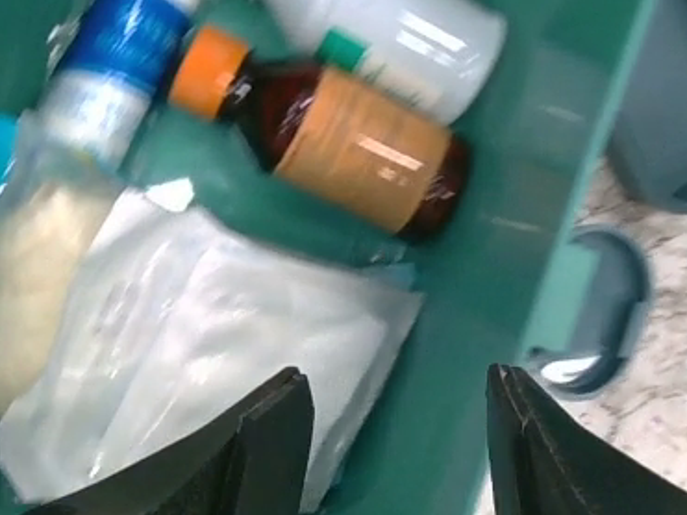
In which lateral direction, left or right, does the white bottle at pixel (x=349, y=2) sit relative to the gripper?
left
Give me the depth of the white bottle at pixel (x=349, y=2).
around 23.5cm
